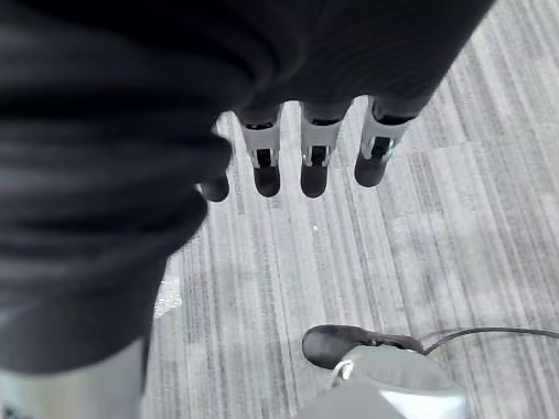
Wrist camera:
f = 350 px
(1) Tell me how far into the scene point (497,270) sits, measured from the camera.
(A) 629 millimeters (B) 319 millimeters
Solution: A
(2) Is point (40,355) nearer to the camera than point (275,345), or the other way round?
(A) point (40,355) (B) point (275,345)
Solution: A
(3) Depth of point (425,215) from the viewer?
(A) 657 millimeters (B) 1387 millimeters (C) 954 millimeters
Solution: A
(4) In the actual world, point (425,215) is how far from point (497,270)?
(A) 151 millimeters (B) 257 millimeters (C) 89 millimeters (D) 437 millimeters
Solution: A
